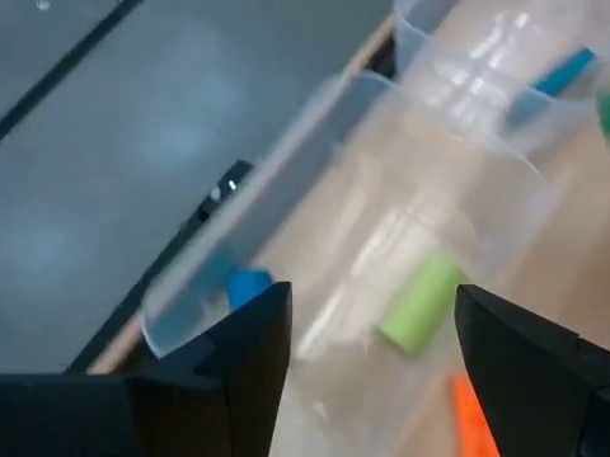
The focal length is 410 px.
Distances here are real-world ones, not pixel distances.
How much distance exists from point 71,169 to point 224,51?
0.657 m

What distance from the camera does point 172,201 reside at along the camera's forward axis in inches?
52.04

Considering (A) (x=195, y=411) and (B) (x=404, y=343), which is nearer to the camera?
(A) (x=195, y=411)

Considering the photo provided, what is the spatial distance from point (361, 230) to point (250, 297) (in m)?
0.094

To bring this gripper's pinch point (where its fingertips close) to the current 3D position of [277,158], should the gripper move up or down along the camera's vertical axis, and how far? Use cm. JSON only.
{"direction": "up", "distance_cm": 6.4}

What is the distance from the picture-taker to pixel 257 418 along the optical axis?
0.077 m

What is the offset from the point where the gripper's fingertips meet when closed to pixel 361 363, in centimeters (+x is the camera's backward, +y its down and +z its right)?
(-15.9, 6.9, 2.1)

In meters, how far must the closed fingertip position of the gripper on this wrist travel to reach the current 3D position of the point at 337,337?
0.174

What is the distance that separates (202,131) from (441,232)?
122.6cm

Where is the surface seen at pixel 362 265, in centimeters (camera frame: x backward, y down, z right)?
(-28.8, 2.6, 4.1)

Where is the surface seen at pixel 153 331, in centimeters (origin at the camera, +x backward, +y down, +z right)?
(-21.8, 5.4, -7.9)

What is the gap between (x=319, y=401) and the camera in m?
0.263

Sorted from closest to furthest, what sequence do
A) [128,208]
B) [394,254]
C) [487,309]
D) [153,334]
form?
[487,309] < [153,334] < [394,254] < [128,208]

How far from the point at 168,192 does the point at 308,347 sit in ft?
3.808

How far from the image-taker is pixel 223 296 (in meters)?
0.287

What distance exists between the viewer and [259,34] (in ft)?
4.875

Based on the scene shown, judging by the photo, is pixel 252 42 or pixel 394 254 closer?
pixel 394 254

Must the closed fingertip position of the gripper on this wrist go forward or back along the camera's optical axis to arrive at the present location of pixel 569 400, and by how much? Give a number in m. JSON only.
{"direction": "back", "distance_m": 0.049}

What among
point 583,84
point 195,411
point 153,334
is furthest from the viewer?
point 583,84

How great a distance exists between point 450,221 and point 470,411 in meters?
0.127

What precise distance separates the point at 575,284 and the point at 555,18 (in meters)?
0.230

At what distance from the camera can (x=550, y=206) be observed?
0.287 meters

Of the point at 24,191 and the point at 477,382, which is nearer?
the point at 477,382

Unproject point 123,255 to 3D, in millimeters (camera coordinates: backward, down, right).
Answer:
(-1281, 84, -551)

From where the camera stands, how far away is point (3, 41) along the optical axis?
160.6 centimetres

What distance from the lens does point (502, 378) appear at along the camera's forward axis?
3.09 inches

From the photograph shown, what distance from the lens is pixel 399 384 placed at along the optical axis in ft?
0.857
